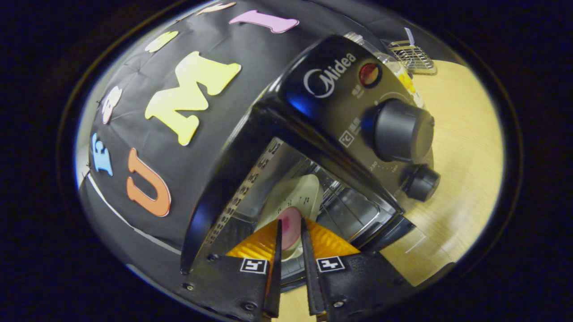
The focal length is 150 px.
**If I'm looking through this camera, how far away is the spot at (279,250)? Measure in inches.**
3.1 inches.

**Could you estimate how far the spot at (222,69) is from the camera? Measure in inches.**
12.8 inches.

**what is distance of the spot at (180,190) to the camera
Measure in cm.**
41.5 centimeters.

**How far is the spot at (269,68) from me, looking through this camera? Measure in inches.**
13.9 inches.

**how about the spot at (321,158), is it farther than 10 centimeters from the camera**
Nope.

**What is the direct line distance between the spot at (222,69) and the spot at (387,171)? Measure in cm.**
50.6 centimeters.

